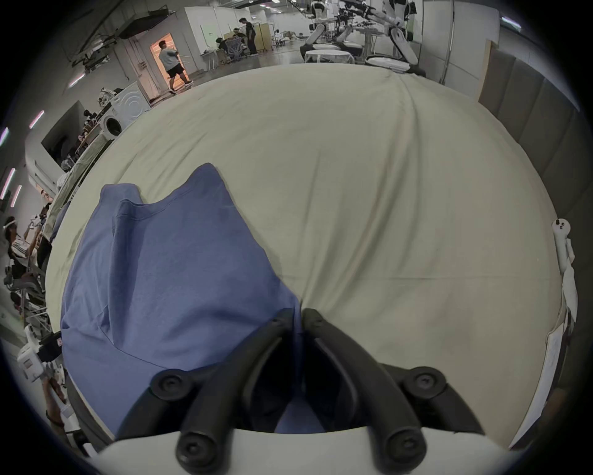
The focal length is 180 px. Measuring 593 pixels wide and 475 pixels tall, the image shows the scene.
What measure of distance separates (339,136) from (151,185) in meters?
0.262

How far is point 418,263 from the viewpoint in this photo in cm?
10.9

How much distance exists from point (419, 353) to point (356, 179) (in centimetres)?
14.9

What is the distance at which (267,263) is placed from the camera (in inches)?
4.74

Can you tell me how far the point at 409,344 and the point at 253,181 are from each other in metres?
0.185

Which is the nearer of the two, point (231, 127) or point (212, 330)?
point (212, 330)

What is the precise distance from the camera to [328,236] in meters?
0.127

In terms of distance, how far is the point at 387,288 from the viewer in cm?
10.5

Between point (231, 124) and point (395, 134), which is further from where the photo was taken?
point (231, 124)

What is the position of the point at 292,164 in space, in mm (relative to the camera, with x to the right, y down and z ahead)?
(-4, -73, 164)

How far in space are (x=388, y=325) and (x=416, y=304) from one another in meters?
0.025

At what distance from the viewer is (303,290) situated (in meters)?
0.112

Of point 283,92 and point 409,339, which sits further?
point 283,92

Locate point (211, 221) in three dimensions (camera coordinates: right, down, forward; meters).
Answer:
(-0.071, -0.014, 0.135)

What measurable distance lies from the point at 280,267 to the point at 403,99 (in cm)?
39.5

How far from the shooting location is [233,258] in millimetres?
120

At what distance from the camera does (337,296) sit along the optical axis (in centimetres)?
10.7

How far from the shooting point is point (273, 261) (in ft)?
0.389

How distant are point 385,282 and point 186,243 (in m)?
0.158

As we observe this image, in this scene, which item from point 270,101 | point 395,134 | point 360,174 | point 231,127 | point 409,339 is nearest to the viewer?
point 409,339

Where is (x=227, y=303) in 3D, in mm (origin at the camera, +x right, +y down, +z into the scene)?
(-47, 44, 107)

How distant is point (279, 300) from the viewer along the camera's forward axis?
4.26 inches

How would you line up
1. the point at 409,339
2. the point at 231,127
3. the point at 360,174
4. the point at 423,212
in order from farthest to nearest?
1. the point at 231,127
2. the point at 360,174
3. the point at 423,212
4. the point at 409,339
